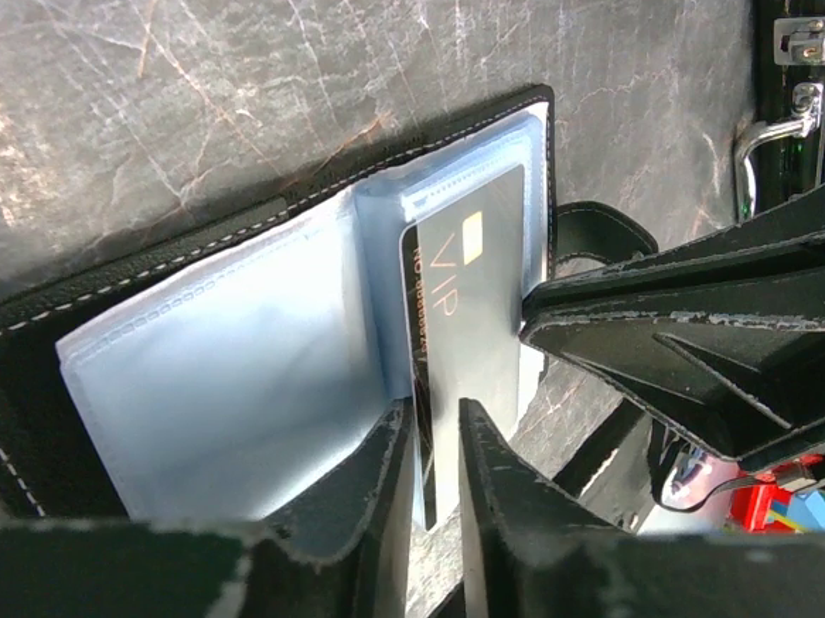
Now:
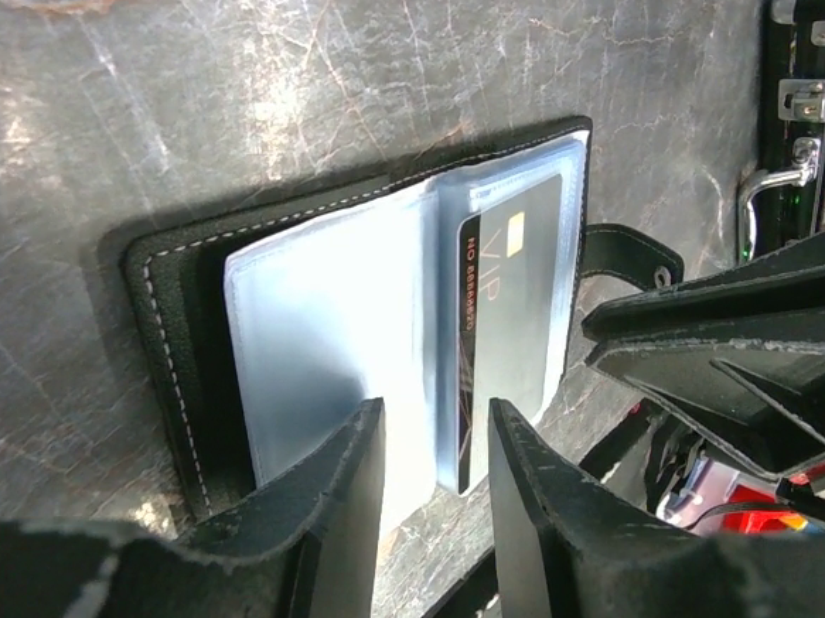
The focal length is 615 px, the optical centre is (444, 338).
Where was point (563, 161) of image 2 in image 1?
[520, 146]
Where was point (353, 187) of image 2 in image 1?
[236, 219]
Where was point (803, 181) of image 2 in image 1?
[804, 132]
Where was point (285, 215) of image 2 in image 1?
[144, 269]
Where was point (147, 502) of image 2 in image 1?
out of view
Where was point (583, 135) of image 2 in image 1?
[541, 108]
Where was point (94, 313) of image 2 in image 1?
out of view
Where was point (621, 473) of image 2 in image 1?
[621, 457]
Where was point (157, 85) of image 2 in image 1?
out of view
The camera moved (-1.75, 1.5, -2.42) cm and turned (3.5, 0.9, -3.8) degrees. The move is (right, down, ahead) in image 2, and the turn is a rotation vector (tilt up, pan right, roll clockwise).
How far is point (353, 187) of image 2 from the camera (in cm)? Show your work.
In image 1: (236, 219)
Lens distortion: small
Without the rotation = (236, 219) rotated by (-3.5, -0.9, 3.8) degrees = (235, 243)
Parallax in x = 235 - 353 = -118 px
Pixels from centre = 235 - 444 = -209 px
Depth = (focal length * move right - pixels from centre * move ahead) / parallax = (615 * (-1.75) - (-209) * (-2.42)) / (-118) = (-1076.25 - 505.78) / (-118) = -1582.03 / (-118) = 13.4 cm
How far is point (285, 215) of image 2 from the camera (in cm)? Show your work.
In image 1: (144, 269)
Lens distortion: small
Without the rotation = (144, 269) rotated by (-3.5, -0.9, 3.8) degrees = (138, 286)
Parallax in x = 138 - 285 = -147 px
Pixels from centre = 138 - 444 = -306 px
Depth = (focal length * move right - pixels from centre * move ahead) / parallax = (615 * (-1.75) - (-306) * (-2.42)) / (-147) = (-1076.25 - 740.52) / (-147) = -1816.77 / (-147) = 12.4 cm
